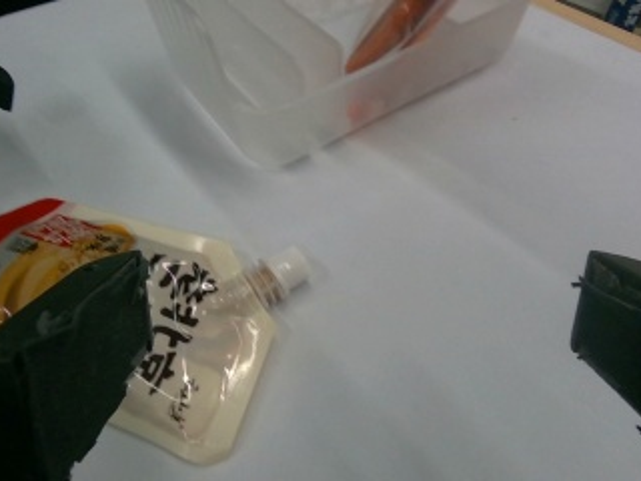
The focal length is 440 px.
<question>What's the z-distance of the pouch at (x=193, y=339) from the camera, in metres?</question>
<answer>0.186 metres</answer>
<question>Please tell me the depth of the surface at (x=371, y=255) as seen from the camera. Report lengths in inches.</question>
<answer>8.6 inches</answer>
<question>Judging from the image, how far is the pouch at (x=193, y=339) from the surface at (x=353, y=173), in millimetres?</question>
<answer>128 millimetres</answer>
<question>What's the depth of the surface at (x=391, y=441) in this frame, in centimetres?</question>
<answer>16.9 centimetres</answer>
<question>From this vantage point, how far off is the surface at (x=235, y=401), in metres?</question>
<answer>0.172 metres</answer>
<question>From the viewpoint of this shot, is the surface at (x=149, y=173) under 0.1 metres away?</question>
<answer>No</answer>
